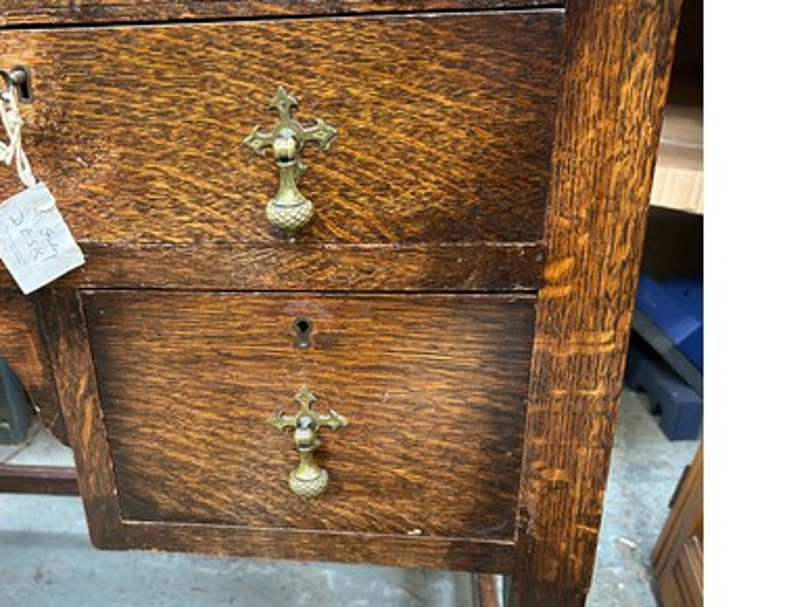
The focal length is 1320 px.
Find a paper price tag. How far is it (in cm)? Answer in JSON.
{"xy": [32, 238], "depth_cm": 71.4}
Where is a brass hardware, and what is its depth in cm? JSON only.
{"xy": [289, 161], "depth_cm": 66.2}
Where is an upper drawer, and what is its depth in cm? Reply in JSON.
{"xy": [211, 192], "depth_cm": 69.1}
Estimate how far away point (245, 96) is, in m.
0.66
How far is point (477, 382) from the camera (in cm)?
73.2
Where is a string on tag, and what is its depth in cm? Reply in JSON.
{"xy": [11, 128], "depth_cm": 68.6}
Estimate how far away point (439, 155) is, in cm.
66.7
